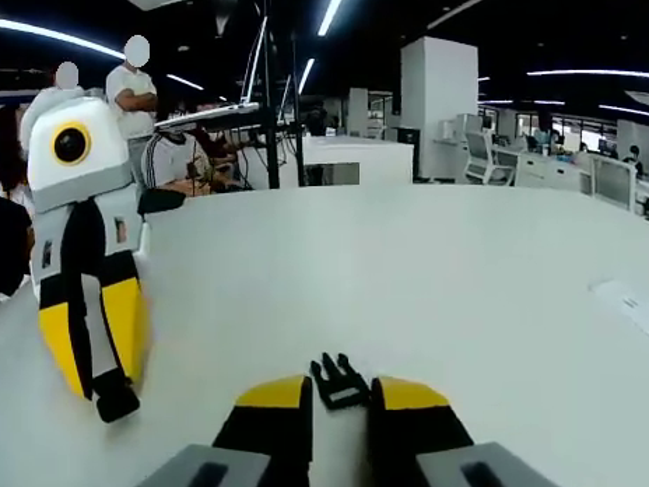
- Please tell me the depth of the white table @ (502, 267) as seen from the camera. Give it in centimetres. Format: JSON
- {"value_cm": 22.5}
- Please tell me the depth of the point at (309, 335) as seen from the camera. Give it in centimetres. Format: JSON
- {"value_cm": 16.2}
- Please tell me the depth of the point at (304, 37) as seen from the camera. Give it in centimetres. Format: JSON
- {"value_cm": 413.4}
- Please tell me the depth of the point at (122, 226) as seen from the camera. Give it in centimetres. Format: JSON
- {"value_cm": 15.9}
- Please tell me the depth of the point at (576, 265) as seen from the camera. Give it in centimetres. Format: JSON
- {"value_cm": 21.9}
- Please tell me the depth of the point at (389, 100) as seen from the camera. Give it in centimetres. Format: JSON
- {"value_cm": 498.7}
